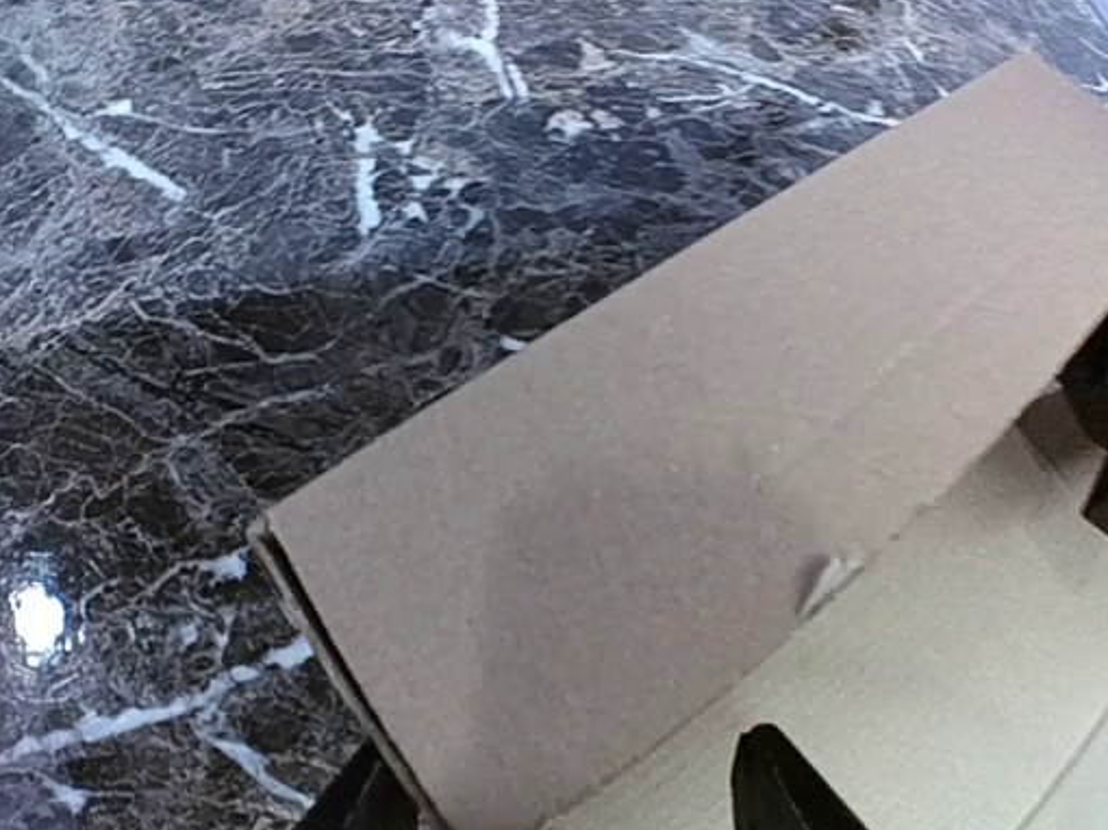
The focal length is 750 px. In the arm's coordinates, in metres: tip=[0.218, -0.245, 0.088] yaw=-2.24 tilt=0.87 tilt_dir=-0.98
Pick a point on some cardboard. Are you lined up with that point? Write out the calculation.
Cardboard: at (546, 579)
Where the gripper would land if it went straight down: (466, 722)
Offset right in the picture ≈ -0.011 m (measured in the arm's xy plane; from this camera angle, the point appears right of the landing spot)
Offset up in the picture ≈ 0.024 m
Picture right, in the arm's axes = (cos(yaw), sin(yaw)) = (cos(-2.24), sin(-2.24)) = (-0.620, -0.784)
Picture up, in the arm's axes = (-sin(yaw), cos(yaw)) = (0.784, -0.620)
Move = offset right × picture right + offset up × picture up = -0.011 × (-0.620, -0.784) + 0.024 × (0.784, -0.620) = (0.026, -0.006) m
Goal = tip + move = (0.218, -0.245) + (0.026, -0.006) = (0.244, -0.251) m
Distance to move = √(0.026² + (-0.006)²) = 0.027 m
Lined up (within 0.02 m)? 0.027 ≥ 0.02, so no
